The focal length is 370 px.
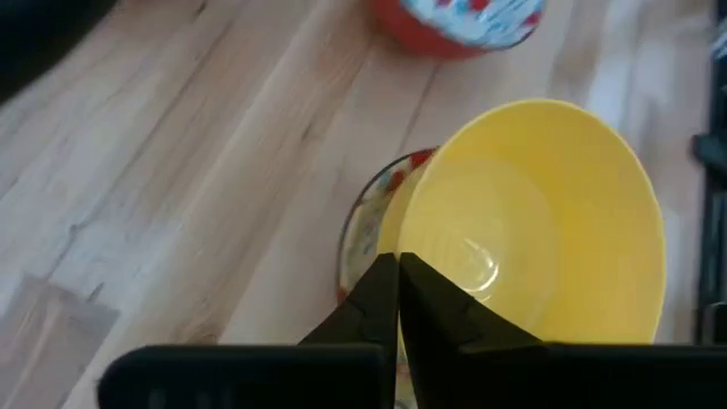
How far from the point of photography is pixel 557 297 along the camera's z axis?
0.166 metres

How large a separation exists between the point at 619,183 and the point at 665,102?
0.902 feet

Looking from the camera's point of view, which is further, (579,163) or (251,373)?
(579,163)

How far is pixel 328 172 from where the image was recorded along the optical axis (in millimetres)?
210

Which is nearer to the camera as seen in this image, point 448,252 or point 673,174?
point 448,252

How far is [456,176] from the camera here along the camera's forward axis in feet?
0.498

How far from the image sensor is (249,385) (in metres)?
0.036

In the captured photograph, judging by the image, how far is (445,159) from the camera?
0.485ft

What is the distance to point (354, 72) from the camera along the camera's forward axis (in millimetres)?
231

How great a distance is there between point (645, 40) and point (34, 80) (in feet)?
1.558

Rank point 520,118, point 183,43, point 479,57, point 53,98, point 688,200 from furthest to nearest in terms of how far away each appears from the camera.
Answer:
1. point 688,200
2. point 479,57
3. point 183,43
4. point 53,98
5. point 520,118

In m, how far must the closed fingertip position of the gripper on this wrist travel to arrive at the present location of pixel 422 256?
0.038

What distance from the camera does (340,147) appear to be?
0.707ft

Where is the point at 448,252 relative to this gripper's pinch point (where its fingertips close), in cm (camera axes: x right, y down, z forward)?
(2.4, -0.1, 4.3)

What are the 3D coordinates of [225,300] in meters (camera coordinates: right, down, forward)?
(-0.068, 0.044, 0.177)

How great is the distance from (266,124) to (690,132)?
38.9 cm

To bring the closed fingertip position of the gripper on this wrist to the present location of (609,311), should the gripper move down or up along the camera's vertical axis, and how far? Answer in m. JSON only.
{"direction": "down", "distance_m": 0.024}

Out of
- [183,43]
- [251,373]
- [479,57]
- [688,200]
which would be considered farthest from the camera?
[688,200]

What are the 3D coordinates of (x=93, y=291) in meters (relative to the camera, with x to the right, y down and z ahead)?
(-0.119, 0.036, 0.159)

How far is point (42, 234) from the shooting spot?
158mm

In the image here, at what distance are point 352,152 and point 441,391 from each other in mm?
166

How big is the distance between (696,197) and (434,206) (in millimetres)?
322

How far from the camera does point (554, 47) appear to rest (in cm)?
30.3

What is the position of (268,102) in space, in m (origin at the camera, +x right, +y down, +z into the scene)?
(-0.055, -0.059, 0.207)

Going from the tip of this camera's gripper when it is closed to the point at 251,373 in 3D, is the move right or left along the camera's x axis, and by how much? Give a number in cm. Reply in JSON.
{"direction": "left", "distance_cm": 2.1}

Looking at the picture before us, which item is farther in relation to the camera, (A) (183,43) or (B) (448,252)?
(A) (183,43)

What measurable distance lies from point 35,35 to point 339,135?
0.502ft
